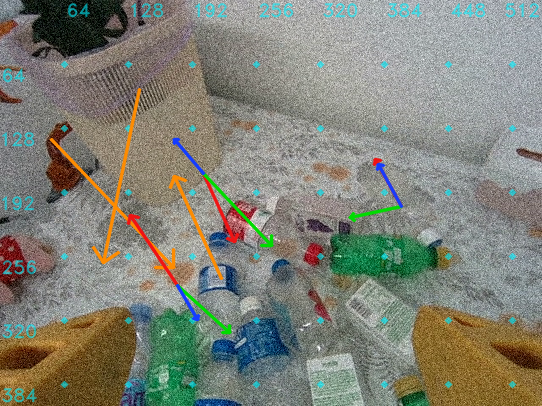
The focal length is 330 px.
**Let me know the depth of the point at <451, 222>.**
21 inches

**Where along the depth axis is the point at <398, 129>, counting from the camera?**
28 inches

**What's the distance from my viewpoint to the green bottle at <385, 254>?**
17 inches

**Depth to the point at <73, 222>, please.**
26 inches

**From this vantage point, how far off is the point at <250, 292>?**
20 inches

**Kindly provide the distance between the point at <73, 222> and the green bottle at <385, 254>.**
23 inches

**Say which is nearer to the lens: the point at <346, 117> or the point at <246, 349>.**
The point at <246, 349>

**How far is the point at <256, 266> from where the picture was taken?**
21 inches

